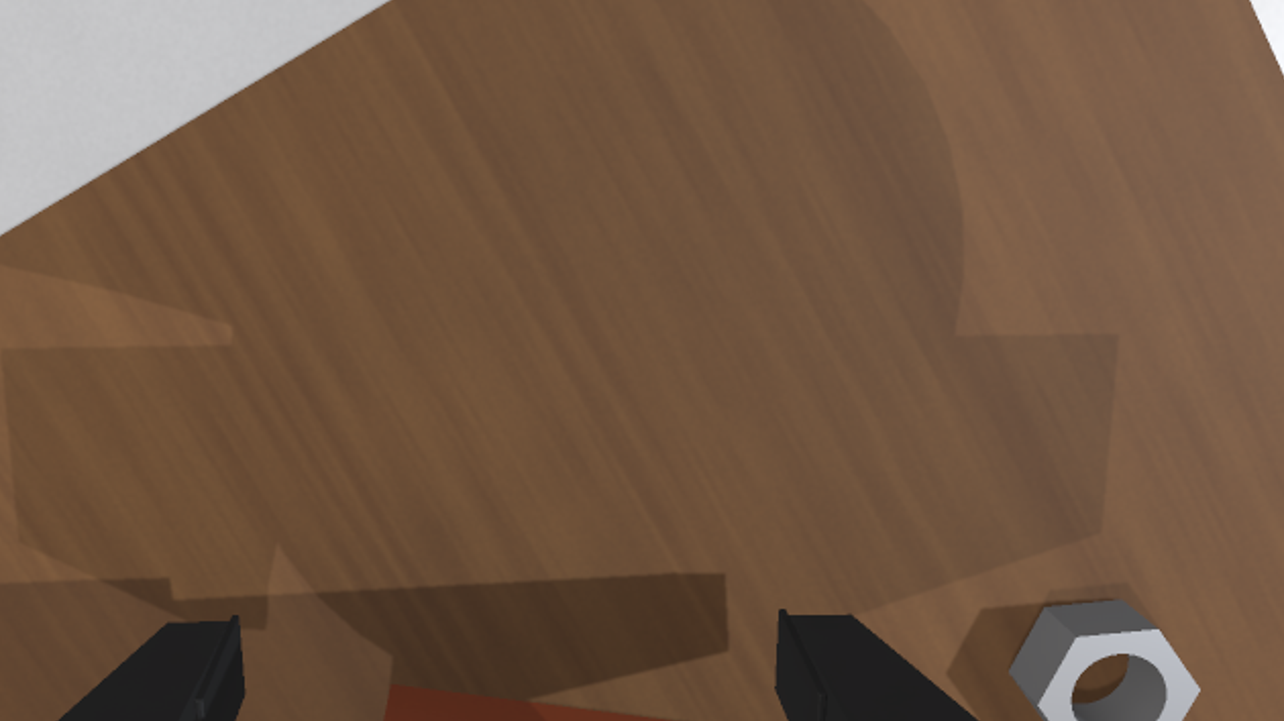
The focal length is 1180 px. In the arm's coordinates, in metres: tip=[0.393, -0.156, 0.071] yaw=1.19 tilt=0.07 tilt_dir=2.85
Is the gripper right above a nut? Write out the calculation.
Nut: at (1130, 705)
Going straight down, the gripper lands at: (508, 610)
Gap right in the picture ≈ 0.074 m
Gap up in the picture ≈ -0.011 m
Picture right, in the arm's axes = (cos(yaw), sin(yaw)) = (cos(1.19), sin(1.19)) = (0.372, 0.928)
Picture up, in the arm's axes = (-sin(yaw), cos(yaw)) = (-0.928, 0.372)
Move = gap right · picture right + gap up · picture up = 0.074 · (0.372, 0.928) + (-0.011) · (-0.928, 0.372) = (0.038, 0.065) m
New position = tip + move = (0.393, -0.156) + (0.038, 0.065) = (0.431, -0.091) m
Distance to move = √(0.038² + 0.065²) = 0.075 m
Lined up (within 0.02 m)? 0.075 ≥ 0.02, so no
